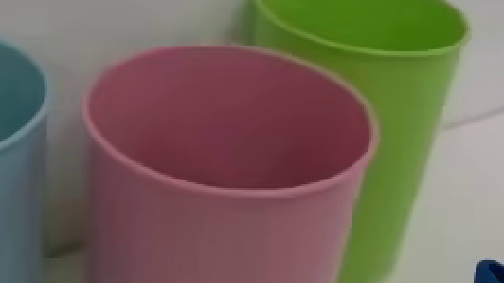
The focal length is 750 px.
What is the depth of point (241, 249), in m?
0.361
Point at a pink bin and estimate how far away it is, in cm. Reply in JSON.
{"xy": [220, 217], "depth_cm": 34.9}
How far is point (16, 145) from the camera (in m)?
0.371
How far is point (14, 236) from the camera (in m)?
0.403
